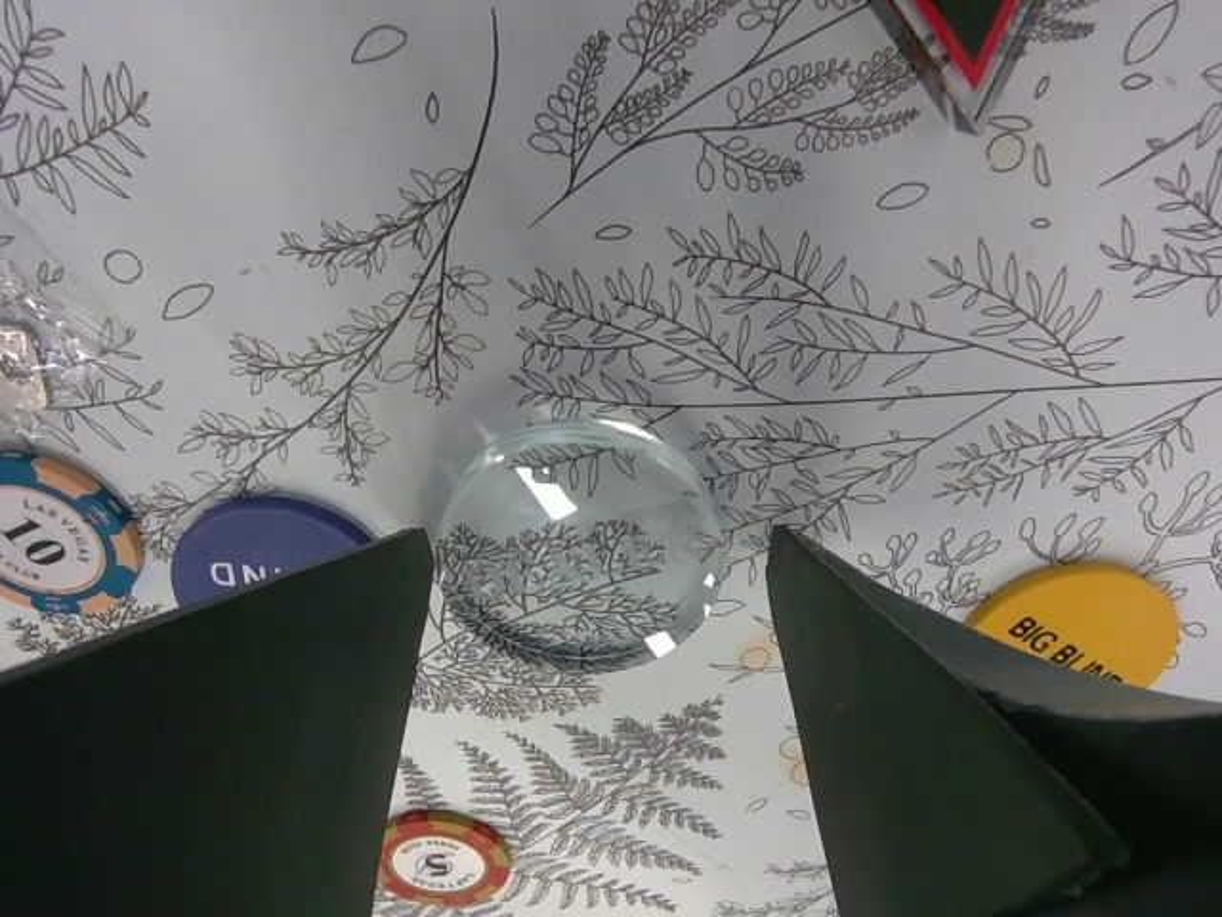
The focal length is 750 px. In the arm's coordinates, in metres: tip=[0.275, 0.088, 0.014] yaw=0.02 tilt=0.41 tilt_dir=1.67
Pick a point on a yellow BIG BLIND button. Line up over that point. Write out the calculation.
Yellow BIG BLIND button: pixel (1096, 619)
Going straight down, the gripper lands at: (597, 534)
Gap right in the image ≈ 0.108 m
Gap up in the image ≈ -0.021 m
Image right, in the arm's axes = (cos(yaw), sin(yaw)) = (cos(0.02), sin(0.02)) = (1.000, 0.020)
Image up, in the arm's axes = (-sin(yaw), cos(yaw)) = (-0.020, 1.000)
Move = gap right · image right + gap up · image up = 0.108 · (1.000, 0.020) + (-0.021) · (-0.020, 1.000) = (0.108, -0.019) m
New position = tip + move = (0.275, 0.088) + (0.108, -0.019) = (0.383, 0.069) m
Distance to move = √(0.108² + (-0.019)²) = 0.110 m
Lined up to begin with (within 0.02 m)? 0.110 ≥ 0.02, so no
